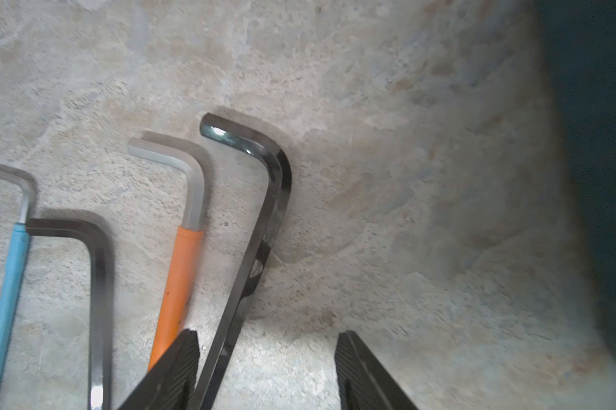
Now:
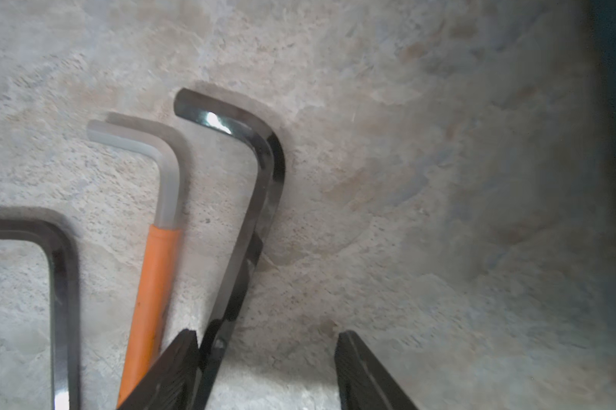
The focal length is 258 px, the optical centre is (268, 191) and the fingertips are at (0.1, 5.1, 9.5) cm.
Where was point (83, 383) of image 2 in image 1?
[114, 364]
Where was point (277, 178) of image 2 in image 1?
[285, 188]
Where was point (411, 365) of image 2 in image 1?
[399, 352]
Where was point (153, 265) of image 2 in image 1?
[179, 260]
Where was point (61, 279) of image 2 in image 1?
[100, 271]
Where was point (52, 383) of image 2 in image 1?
[89, 362]
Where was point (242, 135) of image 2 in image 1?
[256, 152]
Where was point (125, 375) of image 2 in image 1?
[152, 356]
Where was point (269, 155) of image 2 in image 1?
[278, 169]
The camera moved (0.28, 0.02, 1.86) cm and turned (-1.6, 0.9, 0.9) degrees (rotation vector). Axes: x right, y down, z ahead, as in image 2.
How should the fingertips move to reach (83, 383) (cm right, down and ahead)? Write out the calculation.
Same point in image 1: (114, 364)
Lens distortion: small
Without the rotation = (114, 364) rotated by (1.6, -0.9, -0.9) degrees = (114, 358)
Parallax in x = 114 - 83 = 31 px
Pixels from centre = 114 - 268 = -154 px
Depth = (focal length · move right - pixels from centre · move ahead) / parallax = (258 · 0.28 - (-154) · 1.86) / 31 = (72.24 - (-286.44)) / 31 = 358.68 / 31 = 11.6 cm
Right of the camera ≈ -8.4 cm
Down from the camera ≈ 8.1 cm
From the fingertips = (right, down, depth) - fingertips = (-8.4, 8.1, 11.6) - (0.1, 5.1, 9.5) = (-8.5, 3.0, 2.1) cm
Between the fingers? no
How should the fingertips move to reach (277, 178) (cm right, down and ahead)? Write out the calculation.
Same point in image 1: (285, 188)
Lens distortion: small
Without the rotation = (285, 188) rotated by (1.6, -0.9, -0.9) degrees = (281, 181)
Parallax in x = 281 - 277 = 4 px, too small to triangulate
Depth ≈ 9.6 cm
Right of the camera = (x - centre x) · depth / focal length = (277 - 268) · 9.6 / 258 = 0.3 cm
Down from the camera = (y - centre y) · depth / focal length = (178 - 191) · 9.6 / 258 = -0.5 cm
From the fingertips = (right, down, depth) - fingertips = (0.3, -0.5, 9.6) - (0.1, 5.1, 9.5) = (0.2, -5.6, 0.1) cm
Between the fingers? no
